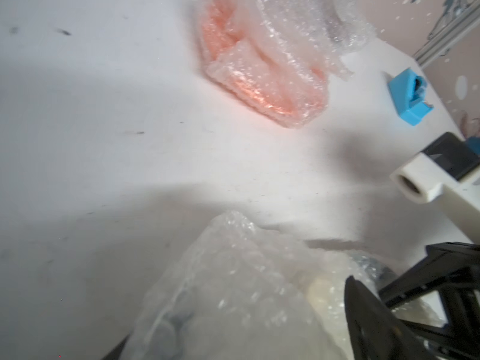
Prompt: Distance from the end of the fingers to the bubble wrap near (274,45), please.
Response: Distance is 6.5 inches.

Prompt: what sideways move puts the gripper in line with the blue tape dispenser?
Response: My estimate is 10.5 inches to the right.

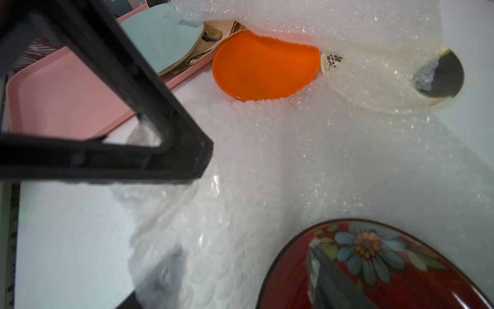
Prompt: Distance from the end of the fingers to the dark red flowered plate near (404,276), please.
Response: Distance is 4.7 inches.

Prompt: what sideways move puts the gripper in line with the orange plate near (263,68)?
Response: My estimate is 0.9 inches to the right.

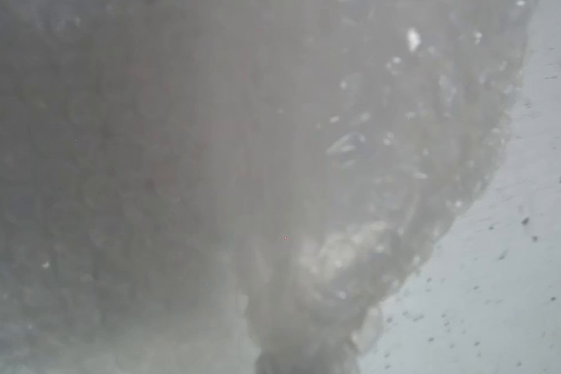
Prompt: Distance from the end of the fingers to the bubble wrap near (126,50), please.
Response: Distance is 3.5 inches.

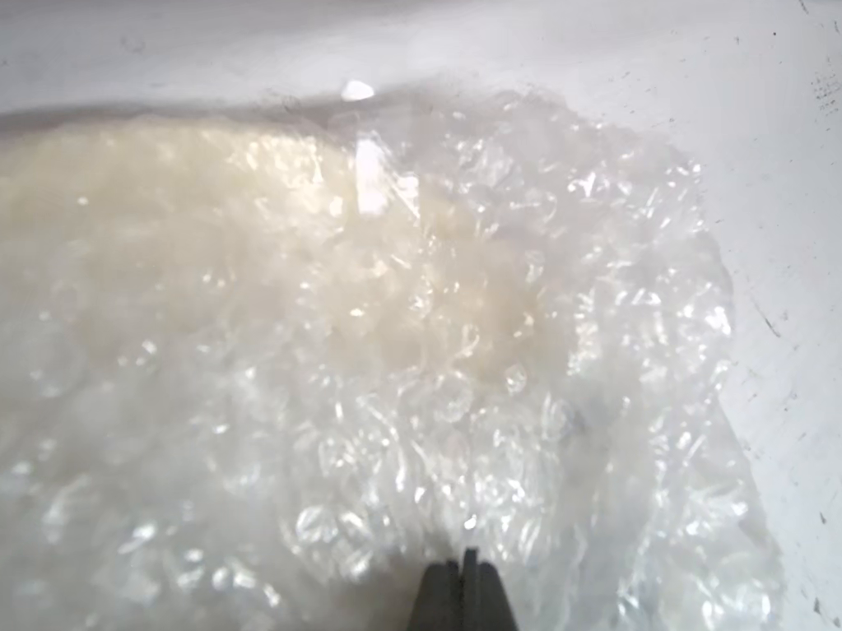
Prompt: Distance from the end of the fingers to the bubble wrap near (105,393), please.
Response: Distance is 2.5 inches.

